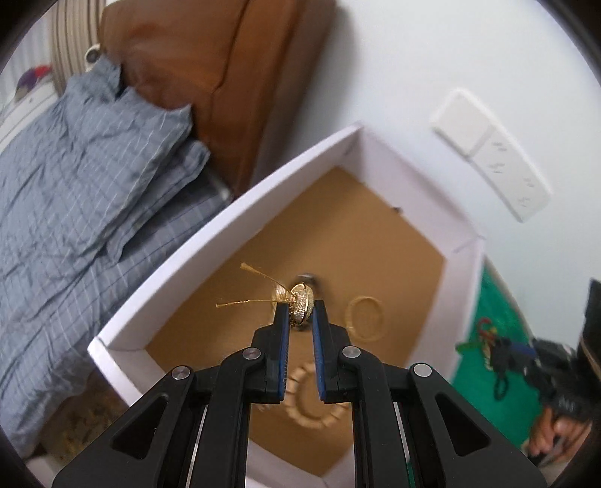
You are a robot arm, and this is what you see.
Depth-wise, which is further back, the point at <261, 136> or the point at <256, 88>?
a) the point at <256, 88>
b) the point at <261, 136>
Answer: b
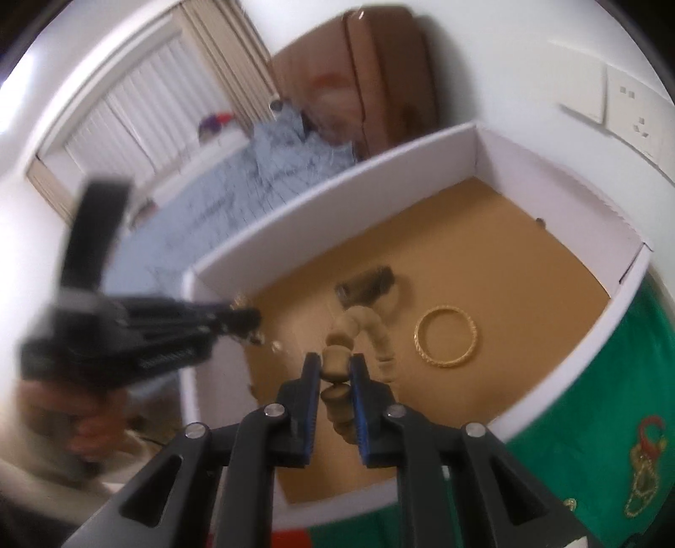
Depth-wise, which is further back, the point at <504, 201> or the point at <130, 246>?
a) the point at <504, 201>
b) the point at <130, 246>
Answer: b
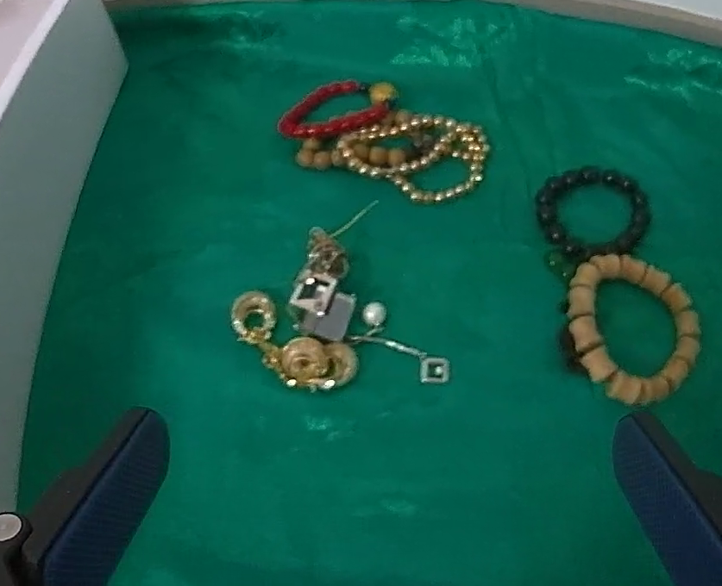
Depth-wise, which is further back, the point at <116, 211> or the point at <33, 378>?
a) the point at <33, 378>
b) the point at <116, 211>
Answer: b
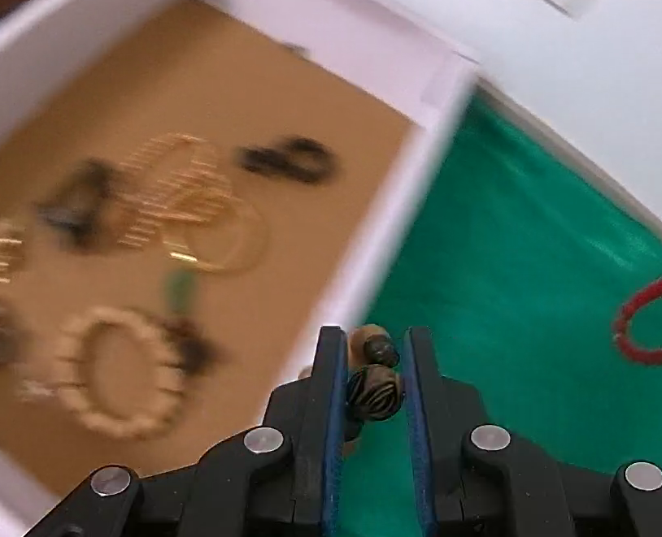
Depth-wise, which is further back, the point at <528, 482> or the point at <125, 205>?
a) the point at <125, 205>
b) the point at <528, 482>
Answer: a
